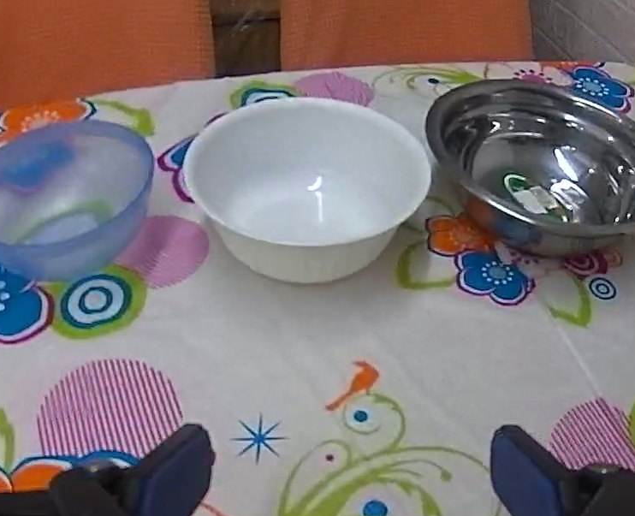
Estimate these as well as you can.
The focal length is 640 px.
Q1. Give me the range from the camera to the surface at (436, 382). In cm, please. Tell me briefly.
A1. The distance from the camera to the surface at (436, 382) is 26.9 cm.

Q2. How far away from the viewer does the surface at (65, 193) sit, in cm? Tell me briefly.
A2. Looking through the camera, the surface at (65, 193) is about 34.1 cm away.

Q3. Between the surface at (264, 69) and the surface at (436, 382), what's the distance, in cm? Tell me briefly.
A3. The surface at (436, 382) lies at a distance from the surface at (264, 69) of about 92.5 cm.

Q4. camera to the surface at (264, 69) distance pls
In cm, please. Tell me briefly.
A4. From the lens, the surface at (264, 69) is about 109.6 cm away.

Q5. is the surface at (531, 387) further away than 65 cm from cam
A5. no

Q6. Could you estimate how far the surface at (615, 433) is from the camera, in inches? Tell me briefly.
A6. The surface at (615, 433) appears at a camera distance of 9.8 in.

